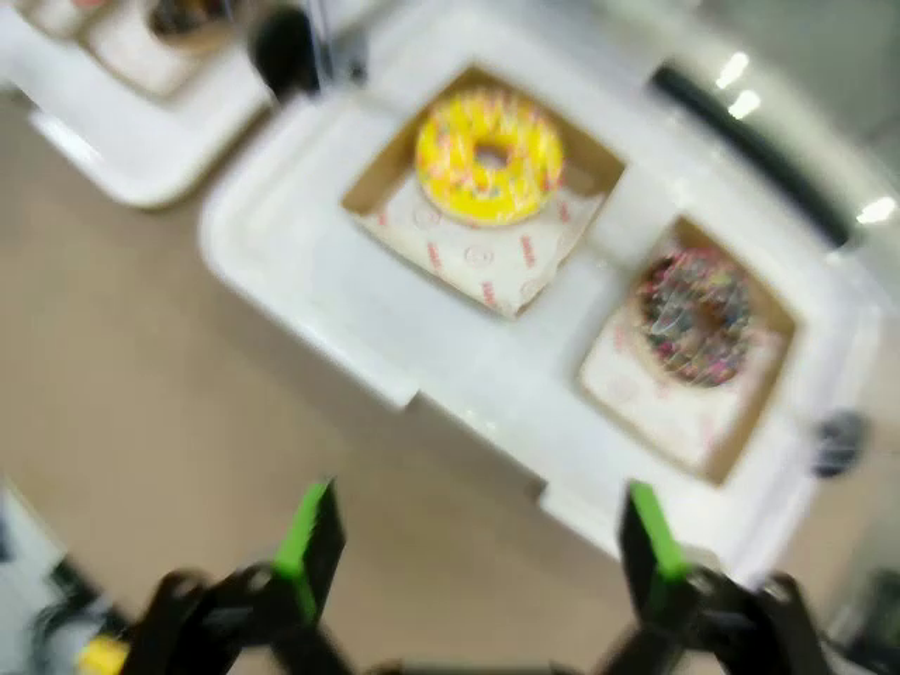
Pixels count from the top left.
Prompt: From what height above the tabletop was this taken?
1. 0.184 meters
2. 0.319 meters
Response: 2. 0.319 meters

